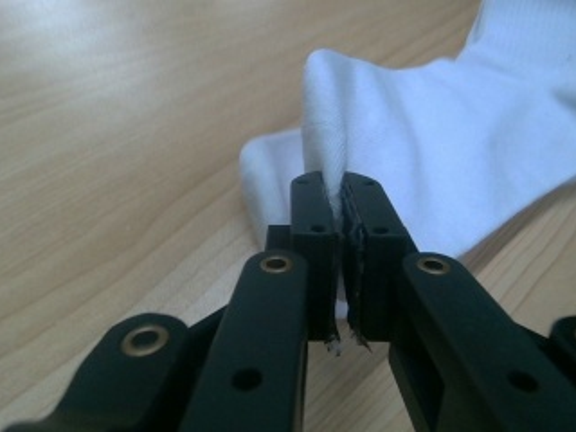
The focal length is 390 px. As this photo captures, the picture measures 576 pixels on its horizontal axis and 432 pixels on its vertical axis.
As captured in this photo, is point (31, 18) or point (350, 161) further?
point (31, 18)

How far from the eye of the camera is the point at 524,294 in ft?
0.466

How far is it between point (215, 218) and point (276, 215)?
35 millimetres

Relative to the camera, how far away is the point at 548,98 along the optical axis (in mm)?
177

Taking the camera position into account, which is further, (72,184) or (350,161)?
(72,184)

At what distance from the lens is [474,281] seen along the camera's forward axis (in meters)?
0.069

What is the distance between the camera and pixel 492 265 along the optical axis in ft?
0.485

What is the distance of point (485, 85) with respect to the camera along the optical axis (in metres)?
0.187

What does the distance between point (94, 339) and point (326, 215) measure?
93 millimetres

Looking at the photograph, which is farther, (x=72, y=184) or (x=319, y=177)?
(x=72, y=184)

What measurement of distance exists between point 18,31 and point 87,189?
0.400 feet

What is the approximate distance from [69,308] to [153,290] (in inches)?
1.11

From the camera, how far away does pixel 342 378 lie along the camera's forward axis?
12.6cm

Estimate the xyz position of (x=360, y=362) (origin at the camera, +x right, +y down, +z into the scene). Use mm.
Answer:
(24, 49, 129)

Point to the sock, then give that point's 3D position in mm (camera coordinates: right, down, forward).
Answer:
(427,126), at (61, -39, 168)

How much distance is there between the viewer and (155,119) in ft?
0.604

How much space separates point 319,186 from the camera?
0.345 feet

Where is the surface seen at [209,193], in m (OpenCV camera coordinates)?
(-0.032, -0.009, 0.163)
